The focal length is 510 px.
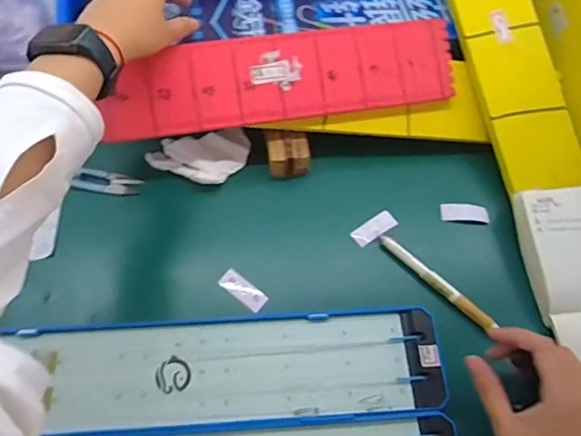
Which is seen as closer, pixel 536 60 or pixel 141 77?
pixel 141 77

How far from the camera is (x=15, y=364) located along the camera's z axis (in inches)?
9.20

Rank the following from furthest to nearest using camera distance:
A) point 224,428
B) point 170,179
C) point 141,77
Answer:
point 170,179
point 141,77
point 224,428

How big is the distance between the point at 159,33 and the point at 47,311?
26.5 cm

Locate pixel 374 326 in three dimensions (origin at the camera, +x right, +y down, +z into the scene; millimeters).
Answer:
(75, 96, 453)

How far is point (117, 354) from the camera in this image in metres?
0.44

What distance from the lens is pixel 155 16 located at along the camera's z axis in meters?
0.43

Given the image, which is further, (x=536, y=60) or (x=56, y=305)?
(x=536, y=60)

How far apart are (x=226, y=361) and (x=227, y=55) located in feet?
0.92

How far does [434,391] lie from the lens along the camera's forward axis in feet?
1.40

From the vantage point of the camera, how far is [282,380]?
1.411 ft

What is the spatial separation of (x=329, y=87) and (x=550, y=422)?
0.34m

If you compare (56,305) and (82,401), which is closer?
(82,401)

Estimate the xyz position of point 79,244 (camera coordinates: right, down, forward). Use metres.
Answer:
(-0.203, 0.025, 0.490)

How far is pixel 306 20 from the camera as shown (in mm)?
542

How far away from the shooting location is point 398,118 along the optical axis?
0.53 meters

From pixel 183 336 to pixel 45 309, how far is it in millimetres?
131

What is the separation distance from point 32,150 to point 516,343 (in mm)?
364

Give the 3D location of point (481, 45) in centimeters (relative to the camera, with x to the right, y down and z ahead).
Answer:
(19.7, -17.7, 52.6)

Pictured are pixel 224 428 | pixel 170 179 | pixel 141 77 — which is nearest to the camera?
pixel 224 428

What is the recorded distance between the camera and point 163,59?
0.48 meters

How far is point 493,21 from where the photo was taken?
0.53 metres

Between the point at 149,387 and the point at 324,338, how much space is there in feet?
0.50
